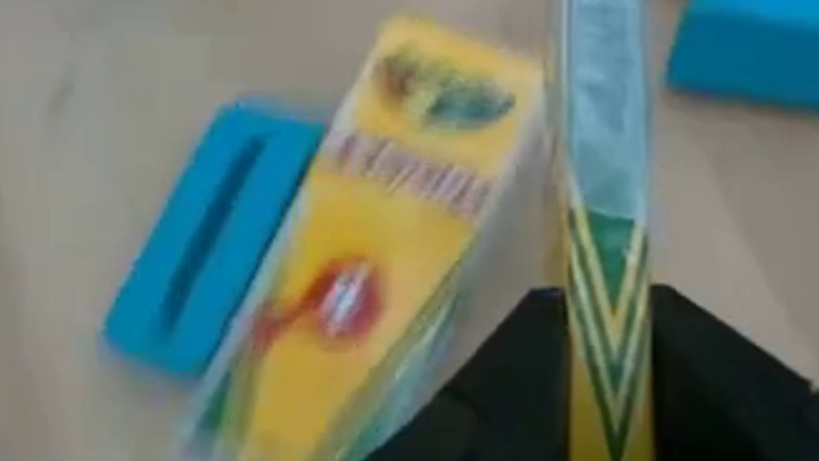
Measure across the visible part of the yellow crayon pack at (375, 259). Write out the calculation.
Real size ~ 3.5 cm
Opposite edges: (288, 216), (454, 298)
Size in pixels = sqrt((454 - 288)**2 + (298 - 216)**2) = 185 px
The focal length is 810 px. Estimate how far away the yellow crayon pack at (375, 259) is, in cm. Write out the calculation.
Distance from the camera = focal length * real size / size in pixels = 810 * 3.5 / 185 = 15.3 cm
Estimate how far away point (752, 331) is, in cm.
16.3
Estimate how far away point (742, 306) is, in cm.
16.5
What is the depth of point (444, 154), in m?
0.16
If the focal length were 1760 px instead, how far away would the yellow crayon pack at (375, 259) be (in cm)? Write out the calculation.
Distance from the camera = focal length * real size / size in pixels = 1760 * 3.5 / 185 = 33.3 cm
